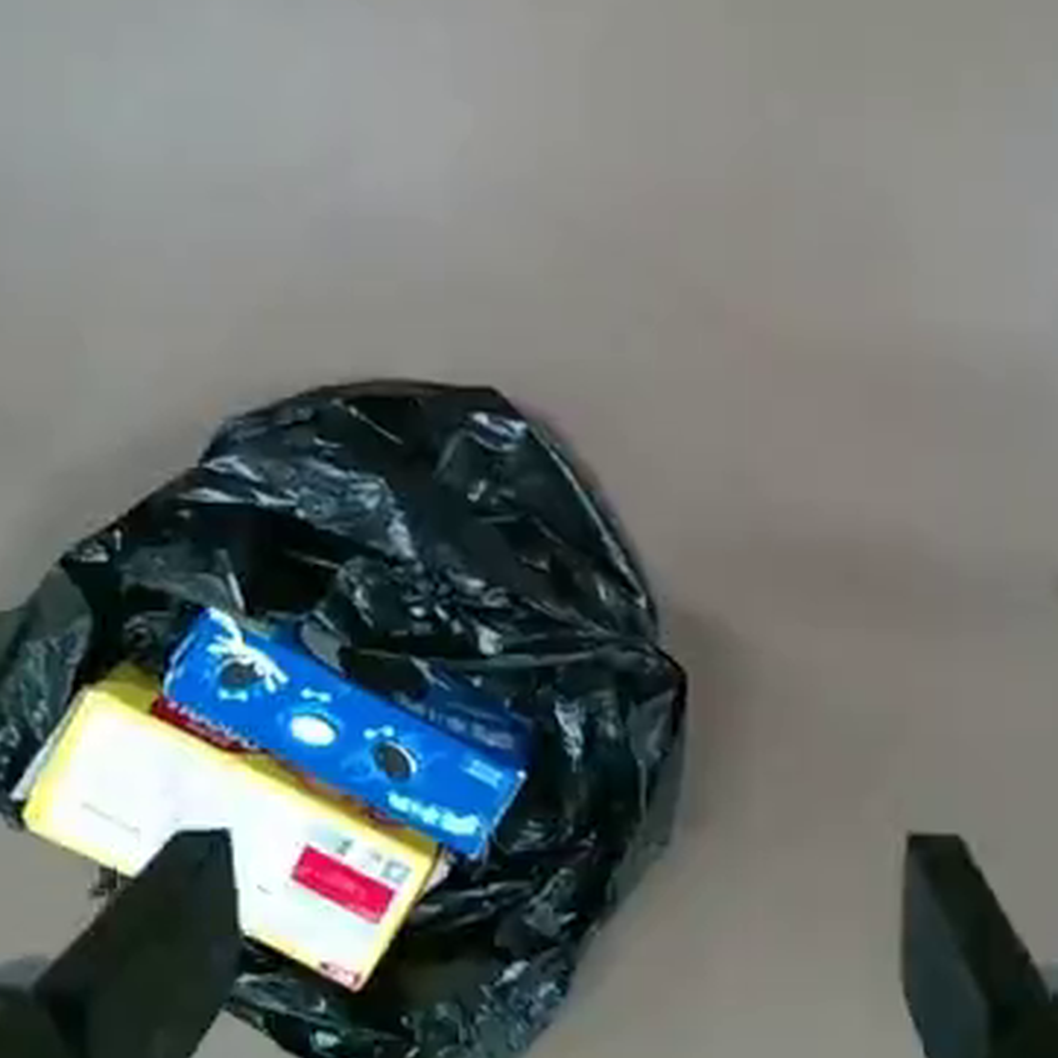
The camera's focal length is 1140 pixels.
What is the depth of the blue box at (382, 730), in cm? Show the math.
True span ≈ 17.6 cm
Edge pixels: (190, 632), (513, 797)
Apparent span = √((513 − 190)² + (797 − 632)²) = 363 px
Depth = focal length × true span / apparent span = 1140 × 17.6 / 363 = 55.3 cm
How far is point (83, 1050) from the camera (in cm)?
10.5
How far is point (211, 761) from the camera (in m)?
0.585
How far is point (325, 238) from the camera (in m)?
0.562
